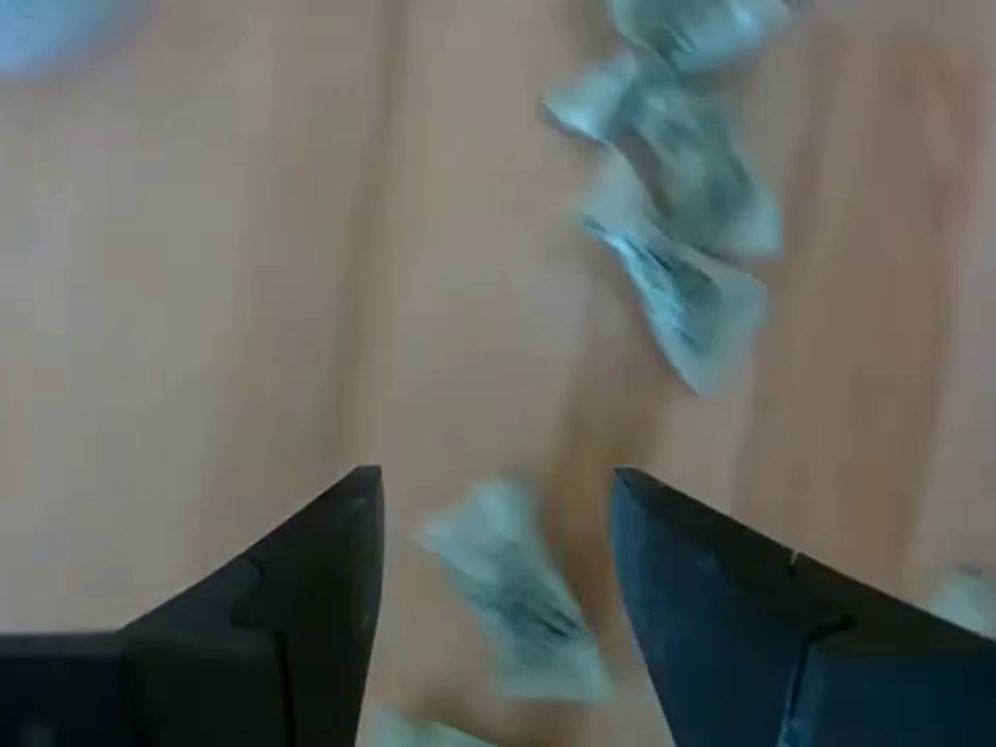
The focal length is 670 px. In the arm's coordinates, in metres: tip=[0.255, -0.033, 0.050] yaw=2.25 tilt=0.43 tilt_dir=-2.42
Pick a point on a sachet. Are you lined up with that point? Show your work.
Sachet: at (509, 594)
Where the gripper would land: (485, 476)
Error right in the picture ≈ 0.006 m
Error up in the picture ≈ -0.028 m
Picture right, in the arm's axes = (cos(yaw), sin(yaw)) = (cos(2.25), sin(2.25)) = (-0.628, 0.778)
Picture up, in the arm's axes = (-sin(yaw), cos(yaw)) = (-0.778, -0.628)
Move = error right × picture right + error up × picture up = 0.006 × (-0.628, 0.778) + (-0.028) × (-0.778, -0.628) = (0.018, 0.022) m
New position = tip + move = (0.255, -0.033) + (0.018, 0.022) = (0.273, -0.011) m
Length of the move = √(0.018² + 0.022²) = 0.028 m
Lined up (within 0.02 m)? 0.028 ≥ 0.02, so no
